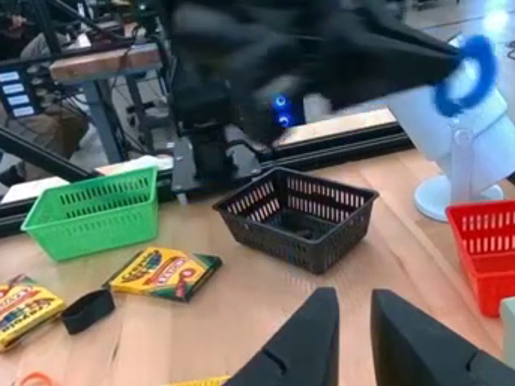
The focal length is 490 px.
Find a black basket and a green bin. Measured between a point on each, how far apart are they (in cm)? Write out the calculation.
Black basket: pixel (296, 215), depth ≈ 60.7 cm
Green bin: pixel (93, 215), depth ≈ 56.6 cm
Difference across the image ≈ 23.5 cm
Depth difference = 60.7 - 56.6 = 4.1 cm
Distance = √(difference across the image² + depth difference²) = √(23.5² + 4.1²) = 23.9 cm
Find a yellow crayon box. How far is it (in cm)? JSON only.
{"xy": [20, 305], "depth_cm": 50.2}
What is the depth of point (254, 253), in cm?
55.6
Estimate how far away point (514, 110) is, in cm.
304.6
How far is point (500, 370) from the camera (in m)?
0.07
